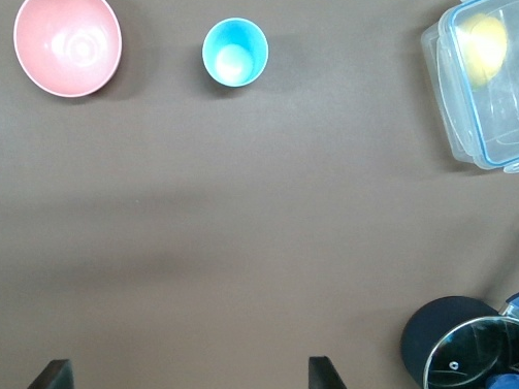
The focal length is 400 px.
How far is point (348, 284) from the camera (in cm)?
61.0
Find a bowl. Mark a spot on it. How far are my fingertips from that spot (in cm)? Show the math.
Where the fingertips would meet: at (192, 362), depth ≈ 16.4 cm
Bowl: at (66, 34), depth ≈ 54.0 cm
Forward = object depth - fingertip depth = 54.0 - 16.4 = 37.6 cm
Right of the fingertips ≈ -19.7 cm
Down from the fingertips ≈ -30.9 cm
Total distance = sqrt(forward^2 + right^2 + down^2) = sqrt(37.6^2 + (-19.7)^2 + (-30.9)^2) = 52.5 cm
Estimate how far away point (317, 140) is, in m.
0.569
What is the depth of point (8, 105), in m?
0.562
